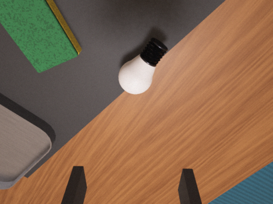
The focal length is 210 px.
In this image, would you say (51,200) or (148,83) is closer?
(148,83)

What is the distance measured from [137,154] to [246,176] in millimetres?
228

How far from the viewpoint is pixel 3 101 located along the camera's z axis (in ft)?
1.043

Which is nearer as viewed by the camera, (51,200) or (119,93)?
(119,93)

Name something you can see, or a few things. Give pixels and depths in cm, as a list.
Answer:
- sponge [39, 32]: 24.5 cm
- bulb [141, 68]: 25.1 cm

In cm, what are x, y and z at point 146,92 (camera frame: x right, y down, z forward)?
(1.5, -1.4, 31.5)

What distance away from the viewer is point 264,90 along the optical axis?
30.6 centimetres

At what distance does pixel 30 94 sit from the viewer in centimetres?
32.3

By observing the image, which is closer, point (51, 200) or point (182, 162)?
point (182, 162)

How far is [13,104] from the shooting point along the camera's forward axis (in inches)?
12.89

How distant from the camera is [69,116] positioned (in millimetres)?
344

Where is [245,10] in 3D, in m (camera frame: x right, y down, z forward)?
(0.131, -0.110, 0.247)

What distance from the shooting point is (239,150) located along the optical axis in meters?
0.375

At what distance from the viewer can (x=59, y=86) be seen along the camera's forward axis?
0.313 meters

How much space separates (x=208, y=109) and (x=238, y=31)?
124mm

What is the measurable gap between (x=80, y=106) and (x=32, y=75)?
0.084 m

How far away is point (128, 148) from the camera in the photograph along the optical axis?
1.255 ft

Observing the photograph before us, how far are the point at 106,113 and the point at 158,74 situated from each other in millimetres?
111
